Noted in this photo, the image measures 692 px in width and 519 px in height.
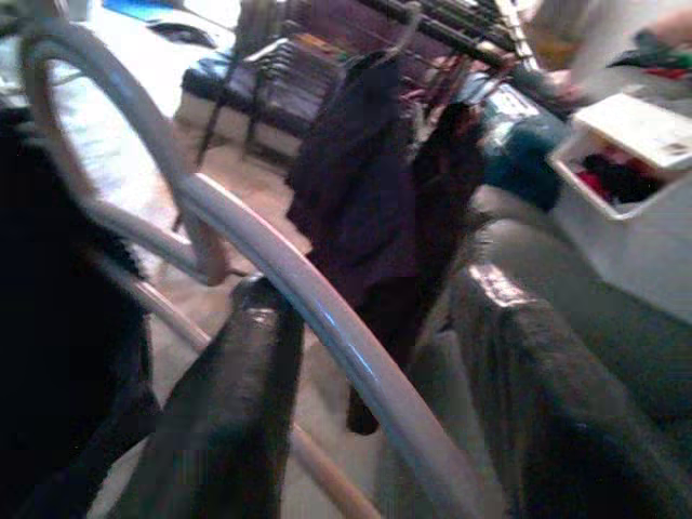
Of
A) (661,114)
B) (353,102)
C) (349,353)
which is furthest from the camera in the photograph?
(661,114)

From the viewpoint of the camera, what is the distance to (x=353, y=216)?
21.64 inches

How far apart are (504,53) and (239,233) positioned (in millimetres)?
561

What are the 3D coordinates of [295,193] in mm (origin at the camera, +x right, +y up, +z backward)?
(-69, 90, -617)

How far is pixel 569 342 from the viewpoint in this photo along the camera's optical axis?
6.8 cm

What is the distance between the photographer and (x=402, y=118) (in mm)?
519

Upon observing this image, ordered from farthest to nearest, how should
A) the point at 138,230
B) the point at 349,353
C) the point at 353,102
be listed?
1. the point at 353,102
2. the point at 138,230
3. the point at 349,353

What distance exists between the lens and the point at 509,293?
0.08 meters

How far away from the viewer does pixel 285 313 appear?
7.9cm

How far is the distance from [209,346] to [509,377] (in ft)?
0.16

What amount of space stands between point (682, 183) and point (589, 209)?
18.1cm

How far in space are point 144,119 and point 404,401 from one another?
0.08m

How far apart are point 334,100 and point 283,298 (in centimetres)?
51.5

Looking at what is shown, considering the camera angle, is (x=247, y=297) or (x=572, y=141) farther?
(x=572, y=141)

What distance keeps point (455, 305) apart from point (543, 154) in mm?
963

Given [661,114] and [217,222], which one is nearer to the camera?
[217,222]

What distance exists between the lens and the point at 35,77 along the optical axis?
0.12m

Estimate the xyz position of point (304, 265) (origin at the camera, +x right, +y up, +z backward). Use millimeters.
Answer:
(-8, -2, -82)

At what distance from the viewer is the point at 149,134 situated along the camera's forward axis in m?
0.10

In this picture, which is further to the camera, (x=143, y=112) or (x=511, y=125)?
(x=511, y=125)

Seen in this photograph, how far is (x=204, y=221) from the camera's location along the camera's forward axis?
9.4 cm

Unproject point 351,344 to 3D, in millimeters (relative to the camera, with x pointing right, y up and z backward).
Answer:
(1, -15, -76)

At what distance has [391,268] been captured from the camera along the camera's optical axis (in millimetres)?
503
